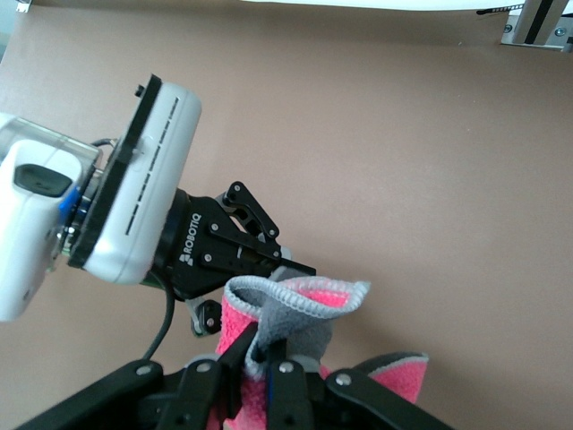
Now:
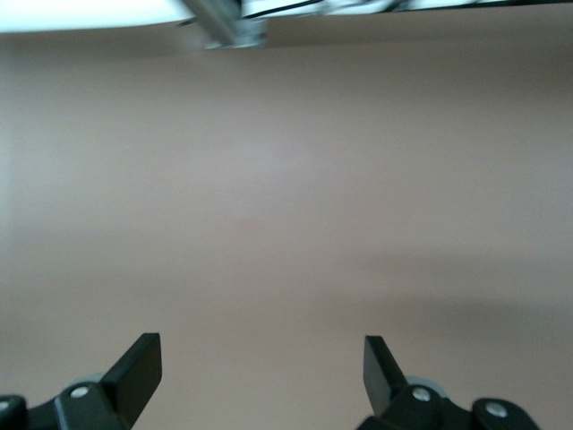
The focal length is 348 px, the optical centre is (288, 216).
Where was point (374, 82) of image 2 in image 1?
out of view
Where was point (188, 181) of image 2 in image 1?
[433, 180]
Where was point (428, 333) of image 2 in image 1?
out of view
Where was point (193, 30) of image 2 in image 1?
[488, 21]
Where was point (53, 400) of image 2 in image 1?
on the gripper
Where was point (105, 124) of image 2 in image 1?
[348, 99]
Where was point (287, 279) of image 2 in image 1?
[540, 331]
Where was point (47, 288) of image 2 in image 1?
hidden
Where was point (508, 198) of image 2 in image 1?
out of view
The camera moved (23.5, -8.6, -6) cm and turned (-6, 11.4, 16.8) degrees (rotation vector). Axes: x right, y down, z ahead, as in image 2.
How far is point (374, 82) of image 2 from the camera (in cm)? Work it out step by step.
In image 1: out of view, so can't triangulate
Estimated depth ~ 49.0 cm
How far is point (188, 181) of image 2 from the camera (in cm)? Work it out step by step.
In image 1: (433, 180)
Lens distortion: small
Without the rotation = (433, 180) rotated by (6, -11.4, -16.8) degrees = (339, 117)
Disparity in x = 339 - 188 = 151 px
Pixels from centre = 339 - 288 = 51 px
Depth = (focal length * move right - pixels from centre * move ahead) / disparity = (348 * 23.5 - 51 * (-6)) / 151 = (8178 - (-306)) / 151 = 8484 / 151 = 56.2 cm
